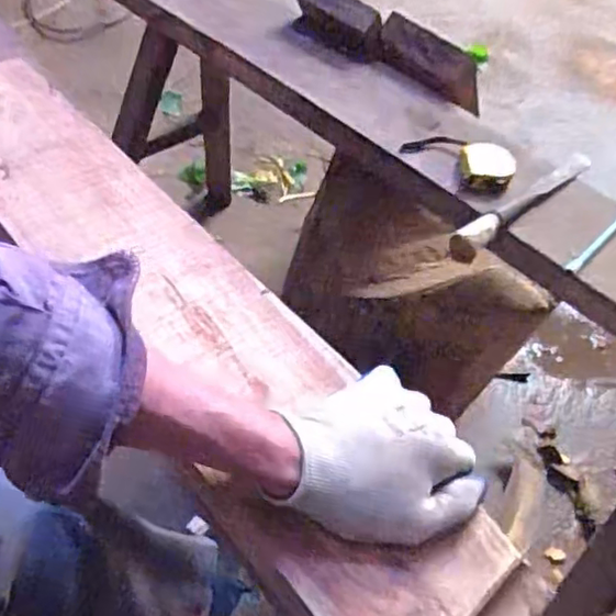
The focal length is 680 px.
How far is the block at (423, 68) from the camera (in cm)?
84.3
